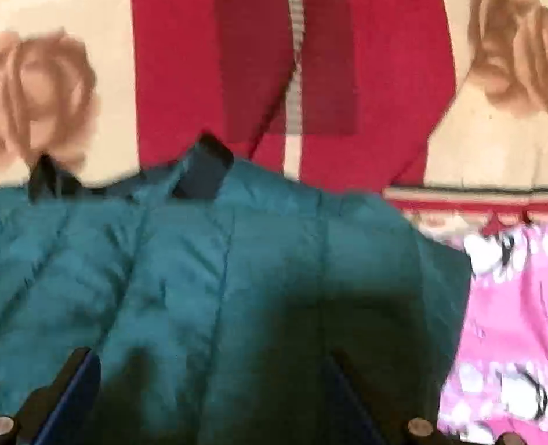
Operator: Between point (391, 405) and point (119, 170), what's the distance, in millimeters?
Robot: 264 millimeters
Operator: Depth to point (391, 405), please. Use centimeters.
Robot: 8.1 centimeters
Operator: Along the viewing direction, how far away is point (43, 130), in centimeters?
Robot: 26.6 centimeters
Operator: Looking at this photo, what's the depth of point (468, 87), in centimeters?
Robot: 25.7 centimeters
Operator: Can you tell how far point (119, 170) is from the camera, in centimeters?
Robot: 27.2 centimeters
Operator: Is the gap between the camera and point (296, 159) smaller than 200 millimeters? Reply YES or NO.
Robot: NO
